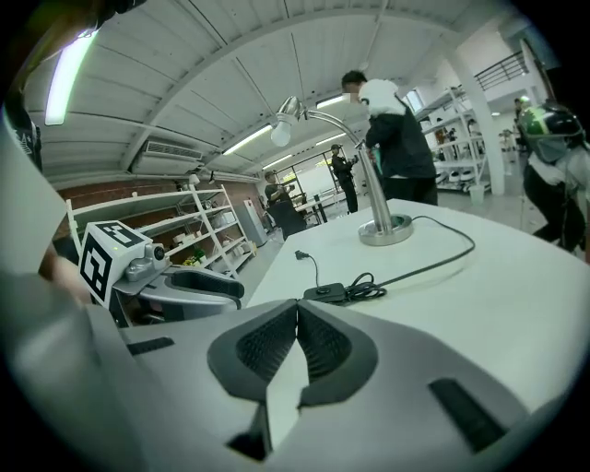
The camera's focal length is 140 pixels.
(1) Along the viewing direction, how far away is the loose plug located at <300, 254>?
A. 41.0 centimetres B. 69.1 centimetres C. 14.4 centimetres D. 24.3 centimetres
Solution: A.
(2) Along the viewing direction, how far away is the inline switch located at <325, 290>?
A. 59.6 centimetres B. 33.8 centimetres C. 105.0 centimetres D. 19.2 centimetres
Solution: D.
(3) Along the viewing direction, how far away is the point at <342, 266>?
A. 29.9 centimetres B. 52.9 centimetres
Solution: A.
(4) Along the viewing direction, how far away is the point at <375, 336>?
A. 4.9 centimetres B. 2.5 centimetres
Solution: A.
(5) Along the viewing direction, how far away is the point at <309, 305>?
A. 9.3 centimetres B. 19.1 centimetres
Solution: A.
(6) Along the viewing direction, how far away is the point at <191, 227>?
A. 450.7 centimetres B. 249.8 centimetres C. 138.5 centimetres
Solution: B.
